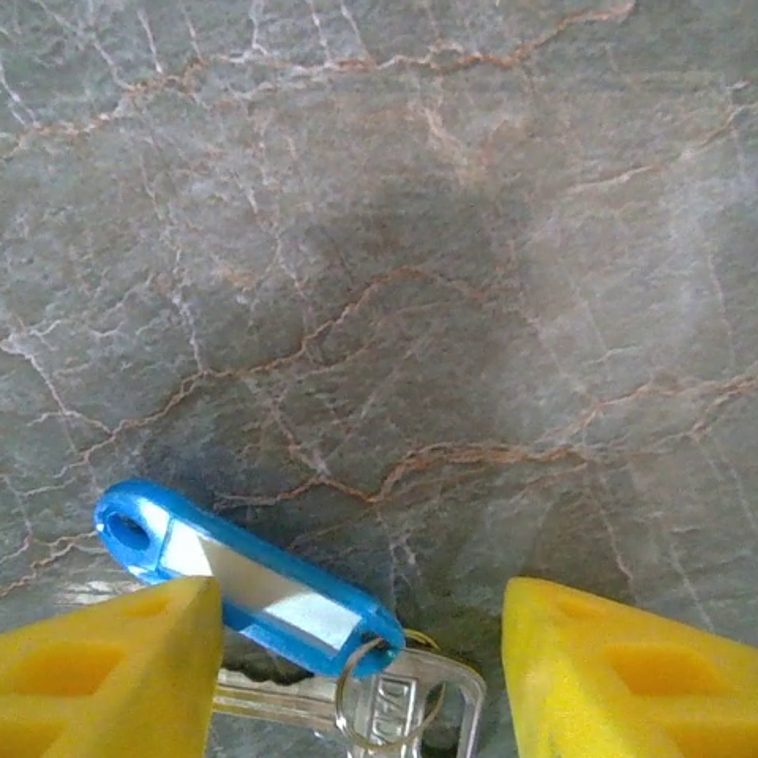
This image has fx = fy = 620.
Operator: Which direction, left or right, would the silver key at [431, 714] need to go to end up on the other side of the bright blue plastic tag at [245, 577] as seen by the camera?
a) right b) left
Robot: b) left
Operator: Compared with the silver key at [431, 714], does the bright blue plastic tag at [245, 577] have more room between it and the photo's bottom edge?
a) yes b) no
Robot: a) yes
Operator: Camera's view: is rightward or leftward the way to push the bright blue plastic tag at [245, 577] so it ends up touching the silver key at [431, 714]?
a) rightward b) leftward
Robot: a) rightward
